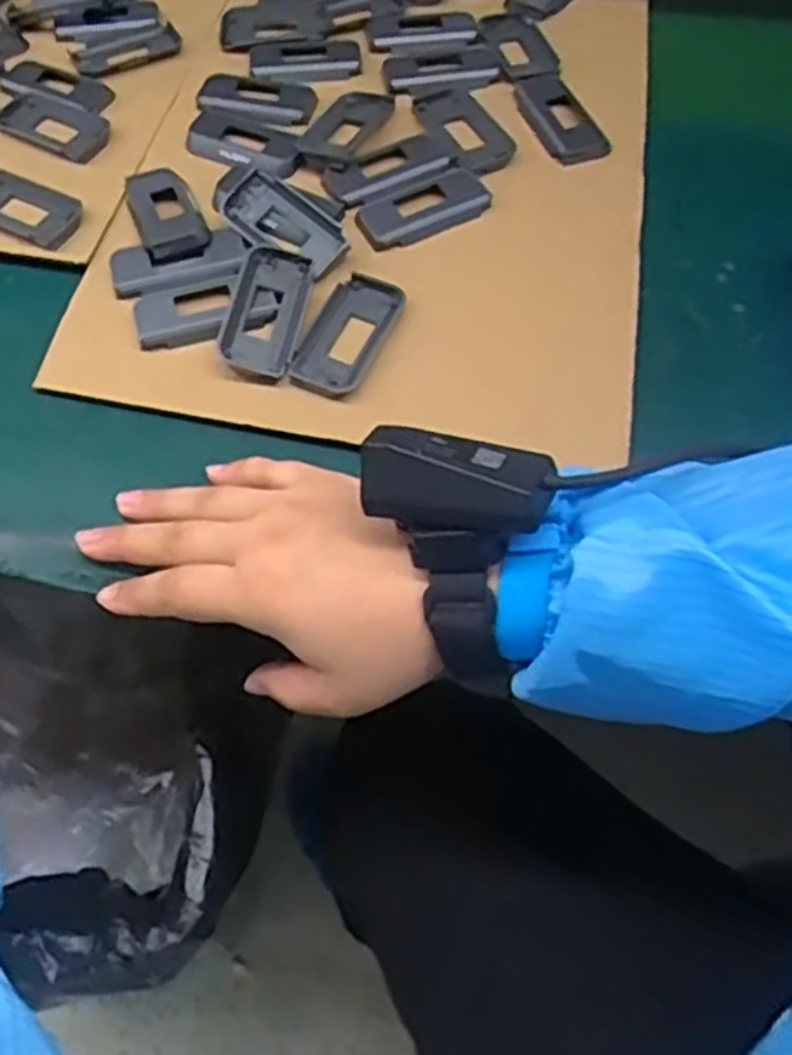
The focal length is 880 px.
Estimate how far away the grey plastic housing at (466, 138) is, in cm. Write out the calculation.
Edges: (429, 94), (503, 168)
True size ≈ 6.6 cm
Size in the image = √((503 - 429)² + (168 - 94)²) = 105 px
Distance from the camera = focal length · true size / size in the image = 880 · 6.6 / 105 = 55.3 cm
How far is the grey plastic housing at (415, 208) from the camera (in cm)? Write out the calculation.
Edges: (364, 235), (486, 185)
True size ≈ 7.6 cm
Size in the image = √((486 - 364)² + (235 - 185)²) = 132 px
Distance from the camera = focal length · true size / size in the image = 880 · 7.6 / 132 = 50.7 cm
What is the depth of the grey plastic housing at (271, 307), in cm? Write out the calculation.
Edges: (287, 253), (245, 378)
True size ≈ 7.0 cm
Size in the image = √((287 - 245)² + (378 - 253)²) = 132 px
Distance from the camera = focal length · true size / size in the image = 880 · 7.0 / 132 = 46.7 cm
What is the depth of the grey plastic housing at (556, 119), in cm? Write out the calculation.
Edges: (525, 77), (590, 162)
True size ≈ 6.7 cm
Size in the image = √((590 - 525)² + (162 - 77)²) = 107 px
Distance from the camera = focal length · true size / size in the image = 880 · 6.7 / 107 = 55.1 cm
